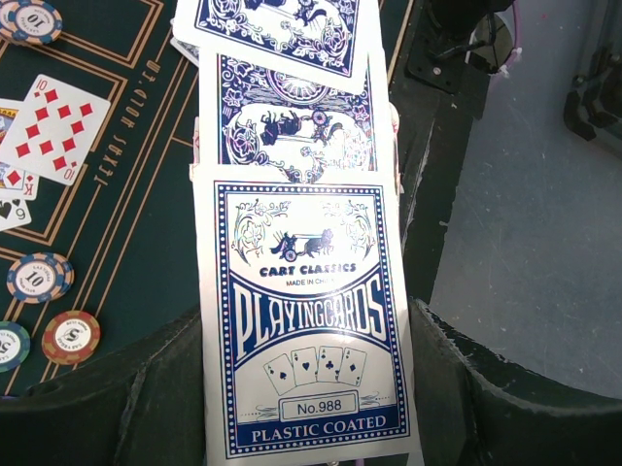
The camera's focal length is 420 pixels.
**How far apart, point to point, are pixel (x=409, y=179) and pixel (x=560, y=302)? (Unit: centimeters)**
Roughly 24.8 cm.

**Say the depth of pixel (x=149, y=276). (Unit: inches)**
Its depth is about 15.3 in.

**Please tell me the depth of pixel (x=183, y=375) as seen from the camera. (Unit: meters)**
Somewhere near 0.099 m.

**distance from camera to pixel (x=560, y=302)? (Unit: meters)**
Estimated at 0.495 m.

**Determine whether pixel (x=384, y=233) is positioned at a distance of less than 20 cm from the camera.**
Yes

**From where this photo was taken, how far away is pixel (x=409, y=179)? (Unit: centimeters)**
Around 46.9 cm.

